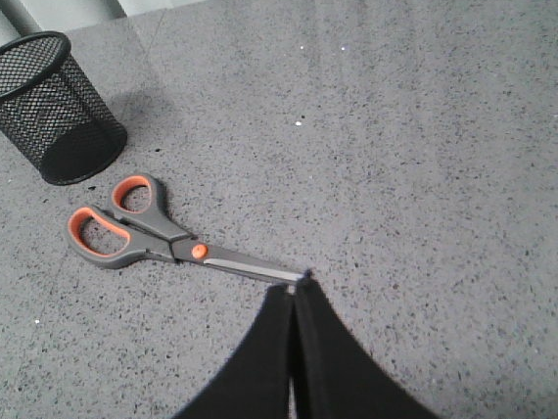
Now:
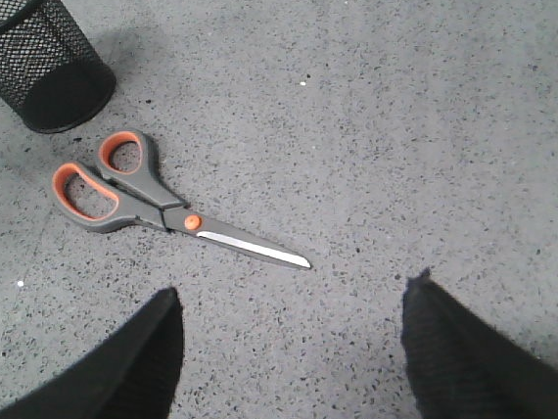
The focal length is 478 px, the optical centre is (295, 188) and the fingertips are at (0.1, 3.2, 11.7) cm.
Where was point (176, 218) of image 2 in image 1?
[184, 249]
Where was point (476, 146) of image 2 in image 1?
[460, 164]
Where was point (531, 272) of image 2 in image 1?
[521, 272]
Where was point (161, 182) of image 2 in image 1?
[169, 218]
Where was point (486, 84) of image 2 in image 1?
[465, 111]
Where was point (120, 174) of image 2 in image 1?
[132, 214]
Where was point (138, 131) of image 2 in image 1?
[148, 175]
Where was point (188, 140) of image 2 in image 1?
[194, 180]
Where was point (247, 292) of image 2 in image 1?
[252, 312]
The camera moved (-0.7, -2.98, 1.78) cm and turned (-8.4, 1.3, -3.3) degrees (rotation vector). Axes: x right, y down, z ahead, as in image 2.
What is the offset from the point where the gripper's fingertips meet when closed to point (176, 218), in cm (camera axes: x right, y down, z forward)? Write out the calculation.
Same point in image 1: (184, 249)
Lens distortion: small
Without the rotation = (184, 249) rotated by (8.4, -1.3, 3.3) degrees = (172, 172)
Parallax in y = 172 - 218 = -46 px
Pixels from centre = 172 - 188 = -16 px
Depth = (focal length × move down - pixels from centre × move ahead) / parallax = (478 × (-2.98) - (-16) × 1.78) / (-46) = (-1424.44 - (-28.48)) / (-46) = -1395.96 / (-46) = 30.3 cm
Right of the camera = (x - centre x) × depth / focal length = (176 - 295) × 30.3 / 478 = -7.5 cm
Down from the camera = (y - centre y) × depth / focal length = (218 - 188) × 30.3 / 478 = 1.9 cm
Offset = (right, down, depth) - fingertips = (-7.5, 1.9, 30.3) - (0.1, 3.2, 11.7) = (-7.6, -1.3, 18.6) cm
Between the fingers? no
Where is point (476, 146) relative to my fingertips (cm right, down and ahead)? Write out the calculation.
Same point in image 1: (460, 164)
Lens distortion: small
Without the rotation = (460, 164) rotated by (8.4, -1.3, 3.3) degrees = (454, 103)
Parallax in y = 103 - 146 = -43 px
Pixels from centre = 103 - 188 = -85 px
Depth = (focal length × move down - pixels from centre × move ahead) / parallax = (478 × (-2.98) - (-85) × 1.78) / (-43) = (-1424.44 - (-151.3)) / (-43) = -1273.14 / (-43) = 29.6 cm
Right of the camera = (x - centre x) × depth / focal length = (476 - 295) × 29.6 / 478 = 11.2 cm
Down from the camera = (y - centre y) × depth / focal length = (146 - 188) × 29.6 / 478 = -2.6 cm
Offset = (right, down, depth) - fingertips = (11.2, -2.6, 29.6) - (0.1, 3.2, 11.7) = (11.1, -5.8, 17.9) cm
Between the fingers? no
